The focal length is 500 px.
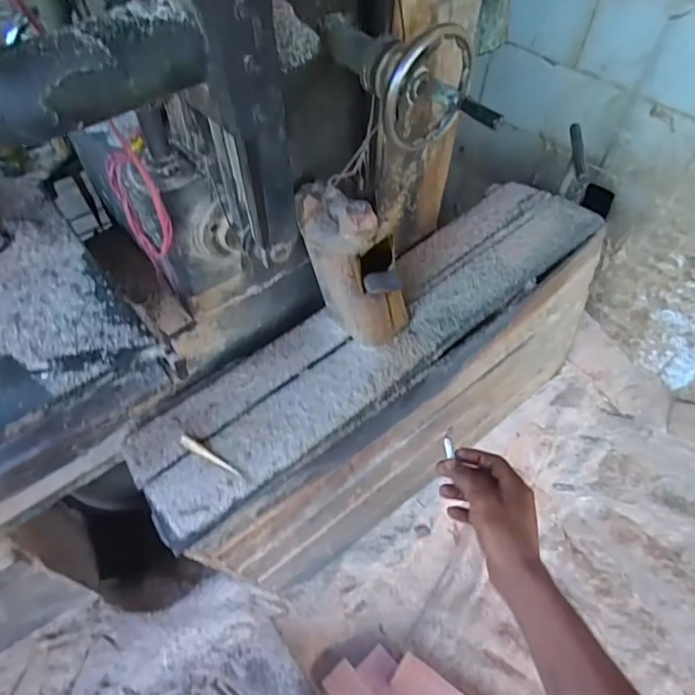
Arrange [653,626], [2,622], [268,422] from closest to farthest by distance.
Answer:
[268,422] → [2,622] → [653,626]

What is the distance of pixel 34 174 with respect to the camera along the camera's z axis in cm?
101.5

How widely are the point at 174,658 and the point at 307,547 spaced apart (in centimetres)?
41.0

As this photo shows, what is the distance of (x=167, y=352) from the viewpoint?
0.77m

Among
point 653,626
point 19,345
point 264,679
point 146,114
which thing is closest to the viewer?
point 146,114

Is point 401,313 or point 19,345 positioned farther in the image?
point 401,313

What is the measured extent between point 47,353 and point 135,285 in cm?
27.0

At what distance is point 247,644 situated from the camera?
1.22m

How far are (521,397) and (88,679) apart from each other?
134.1cm

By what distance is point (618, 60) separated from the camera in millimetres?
1187

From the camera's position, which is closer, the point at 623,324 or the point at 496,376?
the point at 496,376

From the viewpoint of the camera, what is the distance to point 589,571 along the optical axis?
144.4 cm

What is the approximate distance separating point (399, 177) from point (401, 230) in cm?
15.4

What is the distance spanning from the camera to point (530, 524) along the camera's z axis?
46.6 centimetres

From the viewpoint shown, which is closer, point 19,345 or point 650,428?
point 19,345

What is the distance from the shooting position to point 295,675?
3.866 feet

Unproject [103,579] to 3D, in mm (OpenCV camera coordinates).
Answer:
(-638, 605, 1311)

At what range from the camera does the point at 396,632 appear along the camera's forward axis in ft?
4.52

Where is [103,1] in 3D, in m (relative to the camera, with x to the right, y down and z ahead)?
(-0.270, -0.382, 0.554)

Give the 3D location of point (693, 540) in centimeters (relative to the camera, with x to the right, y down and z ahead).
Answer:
(98.7, 55.1, 143.1)

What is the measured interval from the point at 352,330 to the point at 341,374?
9.7 centimetres

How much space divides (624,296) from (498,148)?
58.5 cm

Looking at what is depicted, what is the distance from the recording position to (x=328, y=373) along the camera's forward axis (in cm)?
97.5
